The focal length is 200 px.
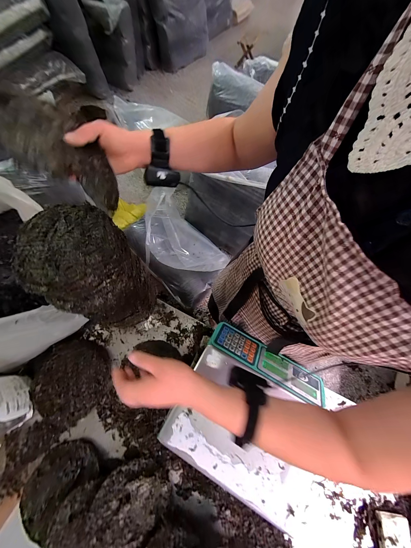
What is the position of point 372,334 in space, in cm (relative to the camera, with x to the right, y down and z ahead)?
(16.6, 6.0, 19.8)

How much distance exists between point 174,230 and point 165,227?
0.058 m

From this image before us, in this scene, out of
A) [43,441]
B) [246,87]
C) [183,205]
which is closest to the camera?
[43,441]

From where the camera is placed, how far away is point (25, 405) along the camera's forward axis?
544mm

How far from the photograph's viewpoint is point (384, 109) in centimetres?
14.8

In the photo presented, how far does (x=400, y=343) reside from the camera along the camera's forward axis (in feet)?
0.598

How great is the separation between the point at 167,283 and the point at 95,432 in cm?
79.4

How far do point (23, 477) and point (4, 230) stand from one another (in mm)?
747

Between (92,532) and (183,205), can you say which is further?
(183,205)

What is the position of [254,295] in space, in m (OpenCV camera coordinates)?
(0.111, 0.048, 0.451)

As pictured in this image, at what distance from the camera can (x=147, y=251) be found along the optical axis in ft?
4.083

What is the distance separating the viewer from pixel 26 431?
22.92 inches

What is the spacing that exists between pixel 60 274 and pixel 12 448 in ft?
1.974

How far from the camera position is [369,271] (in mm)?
179

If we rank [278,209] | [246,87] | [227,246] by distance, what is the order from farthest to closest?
[227,246] → [246,87] → [278,209]

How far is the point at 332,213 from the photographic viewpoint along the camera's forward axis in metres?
0.190

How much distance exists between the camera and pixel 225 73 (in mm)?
1046

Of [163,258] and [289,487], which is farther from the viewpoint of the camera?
[163,258]

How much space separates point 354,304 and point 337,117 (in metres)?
0.171

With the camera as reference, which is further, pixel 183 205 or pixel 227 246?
pixel 183 205

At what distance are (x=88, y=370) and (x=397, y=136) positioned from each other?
772 millimetres

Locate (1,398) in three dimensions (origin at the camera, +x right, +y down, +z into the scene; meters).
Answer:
(-0.497, 0.304, 0.490)

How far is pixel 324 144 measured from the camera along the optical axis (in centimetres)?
18.5
